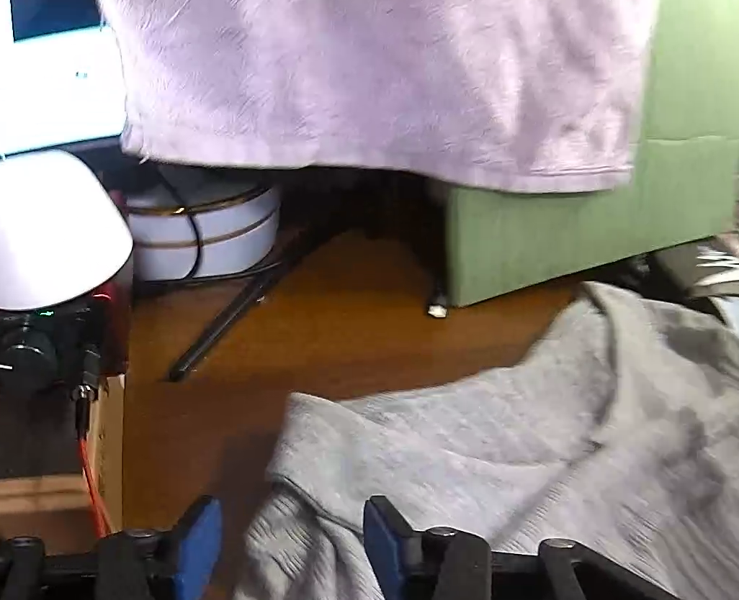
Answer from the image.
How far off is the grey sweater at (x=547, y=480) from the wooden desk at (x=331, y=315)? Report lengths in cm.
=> 15.6 cm
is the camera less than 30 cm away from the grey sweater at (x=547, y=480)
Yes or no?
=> Yes
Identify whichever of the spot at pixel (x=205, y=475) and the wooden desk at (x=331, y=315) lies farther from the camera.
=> The wooden desk at (x=331, y=315)
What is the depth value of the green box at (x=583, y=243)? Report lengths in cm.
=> 35.6 cm
